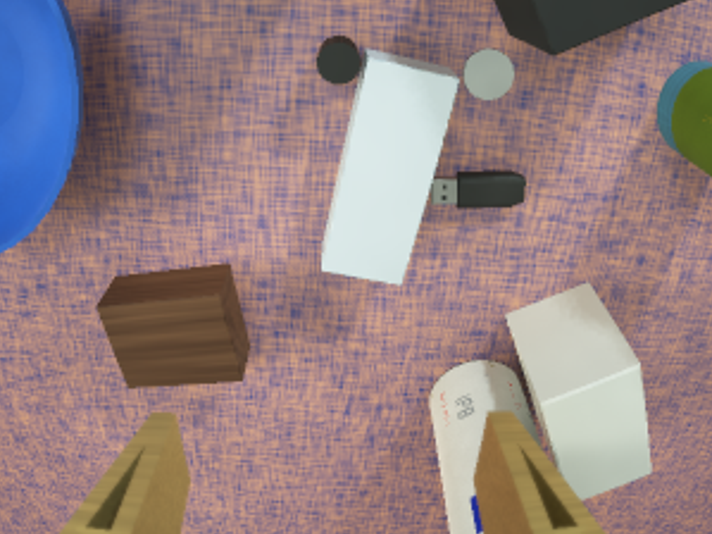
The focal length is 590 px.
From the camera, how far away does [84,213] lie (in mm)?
274

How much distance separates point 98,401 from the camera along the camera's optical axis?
13.19 inches

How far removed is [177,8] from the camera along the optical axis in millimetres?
229

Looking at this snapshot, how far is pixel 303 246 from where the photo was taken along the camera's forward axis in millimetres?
286

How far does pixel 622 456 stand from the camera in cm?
26.5

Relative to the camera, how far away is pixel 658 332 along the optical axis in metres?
0.318

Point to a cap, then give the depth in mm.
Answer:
[339, 60], 221 mm

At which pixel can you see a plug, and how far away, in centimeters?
(479,189), 26.4 centimeters

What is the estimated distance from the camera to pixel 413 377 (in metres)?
0.328

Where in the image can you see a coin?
(489, 75)

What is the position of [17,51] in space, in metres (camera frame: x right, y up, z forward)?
(-0.153, 0.100, 0.228)

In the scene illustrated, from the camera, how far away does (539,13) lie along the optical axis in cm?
17.9

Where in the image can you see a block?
(386, 165)
